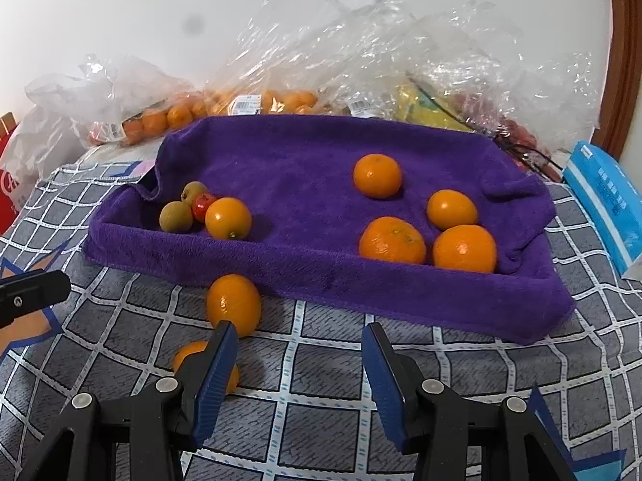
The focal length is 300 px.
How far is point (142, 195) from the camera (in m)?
0.226
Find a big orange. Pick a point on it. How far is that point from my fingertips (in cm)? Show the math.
Where the fingertips would meet: pixel (300, 335), depth ≈ 12.9 cm
Big orange: pixel (232, 296), depth ≈ 15.8 cm
Forward = object depth - fingertip depth = 15.8 - 12.9 = 2.9 cm
Right of the fingertips ≈ -3.7 cm
Down from the fingertips ≈ -1.3 cm
Total distance = sqrt(forward^2 + right^2 + down^2) = sqrt(2.9^2 + (-3.7)^2 + (-1.3)^2) = 4.9 cm
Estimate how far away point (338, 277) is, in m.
0.161
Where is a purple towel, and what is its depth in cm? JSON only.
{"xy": [288, 165], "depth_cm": 28.6}
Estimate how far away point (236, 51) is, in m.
0.338
